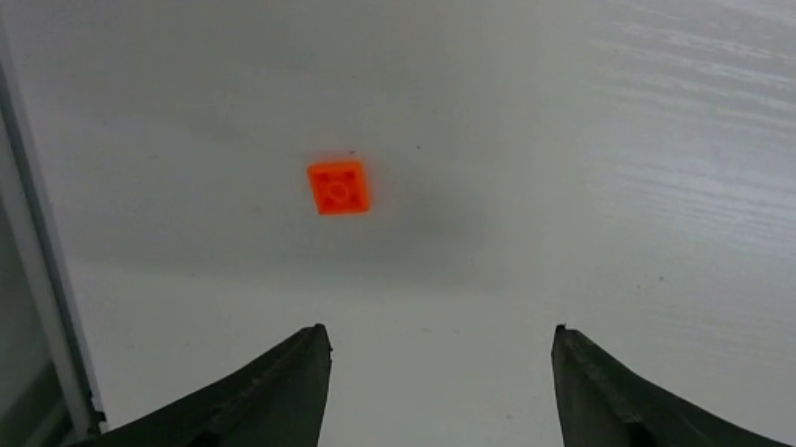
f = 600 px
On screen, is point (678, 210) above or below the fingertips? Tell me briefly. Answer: Point (678, 210) appears above the fingertips in the photo.
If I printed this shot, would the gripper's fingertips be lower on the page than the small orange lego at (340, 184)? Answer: Yes.
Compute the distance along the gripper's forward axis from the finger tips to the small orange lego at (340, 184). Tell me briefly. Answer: 5.4 centimetres along the approach axis.
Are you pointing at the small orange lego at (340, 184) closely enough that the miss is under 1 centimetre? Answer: no
